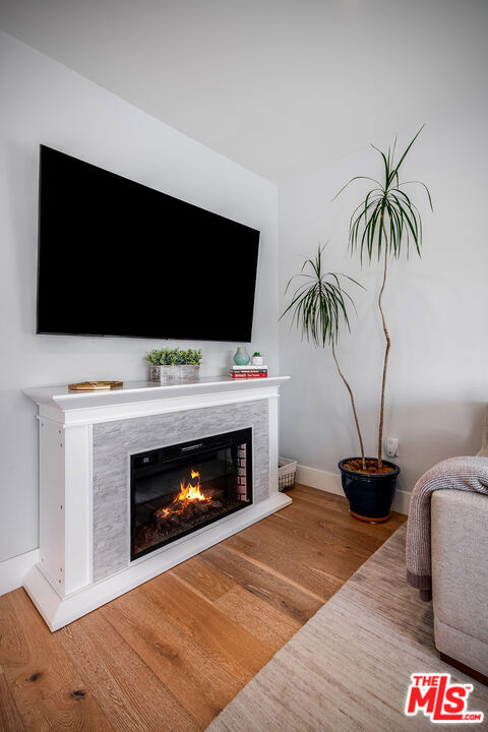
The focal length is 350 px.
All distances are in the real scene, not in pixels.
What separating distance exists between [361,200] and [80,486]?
8.13 ft

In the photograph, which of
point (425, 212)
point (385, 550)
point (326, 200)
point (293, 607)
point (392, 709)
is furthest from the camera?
point (326, 200)

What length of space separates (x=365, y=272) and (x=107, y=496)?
213 centimetres

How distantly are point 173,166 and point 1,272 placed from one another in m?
1.27

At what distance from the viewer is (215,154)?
2500 mm

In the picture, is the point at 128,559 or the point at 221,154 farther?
the point at 221,154

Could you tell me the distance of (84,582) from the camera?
57.4 inches

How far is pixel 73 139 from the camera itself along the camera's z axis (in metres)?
1.77

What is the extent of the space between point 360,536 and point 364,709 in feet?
3.43

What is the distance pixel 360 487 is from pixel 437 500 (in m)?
1.10

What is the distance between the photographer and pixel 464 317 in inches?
81.3

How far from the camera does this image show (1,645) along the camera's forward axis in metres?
1.26

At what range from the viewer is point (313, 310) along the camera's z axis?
251 centimetres

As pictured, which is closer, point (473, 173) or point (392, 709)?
point (392, 709)

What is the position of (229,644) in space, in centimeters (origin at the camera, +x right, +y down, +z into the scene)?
(-5, 100, 126)

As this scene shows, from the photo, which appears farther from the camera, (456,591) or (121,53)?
(121,53)

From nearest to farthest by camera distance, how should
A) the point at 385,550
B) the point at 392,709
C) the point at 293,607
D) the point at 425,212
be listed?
1. the point at 392,709
2. the point at 293,607
3. the point at 385,550
4. the point at 425,212

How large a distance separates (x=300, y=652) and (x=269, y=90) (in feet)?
8.50

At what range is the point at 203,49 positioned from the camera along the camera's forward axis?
1.66m

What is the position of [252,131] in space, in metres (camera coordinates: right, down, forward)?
(0.06, -1.53, 2.28)

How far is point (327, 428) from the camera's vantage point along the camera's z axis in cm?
270

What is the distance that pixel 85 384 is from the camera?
1.55 meters

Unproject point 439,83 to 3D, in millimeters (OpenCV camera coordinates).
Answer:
(1065, -1535, 1904)
